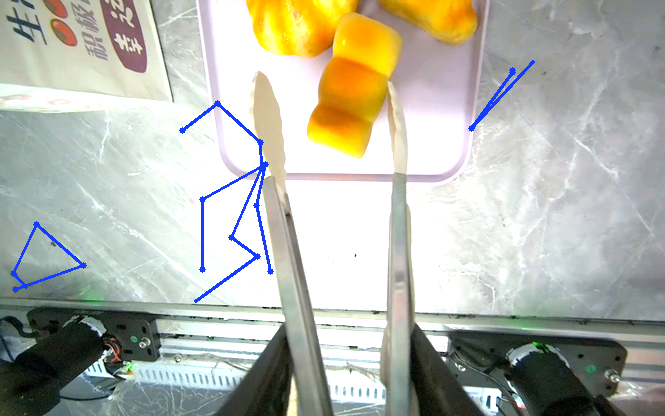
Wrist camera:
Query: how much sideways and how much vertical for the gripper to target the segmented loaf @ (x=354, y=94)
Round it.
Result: right by 1 centimeter / up by 8 centimeters
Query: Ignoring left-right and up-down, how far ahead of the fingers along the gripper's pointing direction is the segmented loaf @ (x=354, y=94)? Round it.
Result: 12 centimeters
